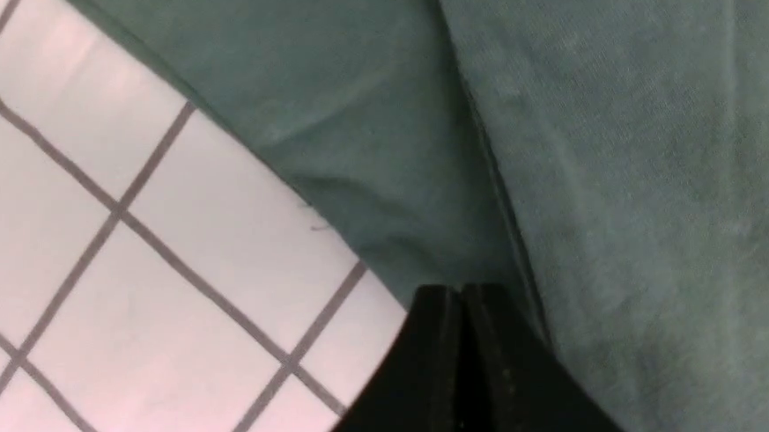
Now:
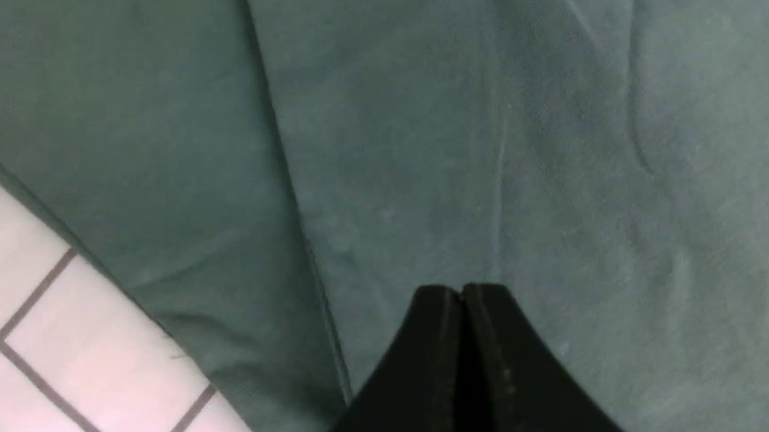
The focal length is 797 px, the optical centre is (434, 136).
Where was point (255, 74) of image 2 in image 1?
out of view
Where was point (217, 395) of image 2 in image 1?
[367, 273]
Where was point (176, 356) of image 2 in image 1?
[318, 228]
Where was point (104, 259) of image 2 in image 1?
[226, 114]
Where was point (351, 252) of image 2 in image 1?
[523, 97]
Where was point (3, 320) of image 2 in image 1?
[124, 187]
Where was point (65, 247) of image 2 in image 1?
[181, 101]
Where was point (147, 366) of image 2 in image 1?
[286, 238]
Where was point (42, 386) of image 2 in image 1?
[174, 260]
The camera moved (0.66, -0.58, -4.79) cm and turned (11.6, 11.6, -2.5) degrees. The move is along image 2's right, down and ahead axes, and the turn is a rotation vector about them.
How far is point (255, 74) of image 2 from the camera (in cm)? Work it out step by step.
In image 1: out of view, so can't triangulate
Depth: about 20.2 cm
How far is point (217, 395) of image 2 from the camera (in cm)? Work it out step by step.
In image 1: (367, 273)
Lens distortion: small
Without the rotation = (367, 273) rotated by (-11.6, -11.6, 2.5) degrees = (179, 450)
Shift in y = 450 - 395 = 55 px
Pixels from centre = 450 - 136 = 314 px
Depth = (focal length * move down - pixels from centre * move ahead) / shift = (797 * (-0.58) - 314 * (-4.79)) / 55 = (-462.26 - (-1504.06)) / 55 = 1041.8 / 55 = 18.9 cm
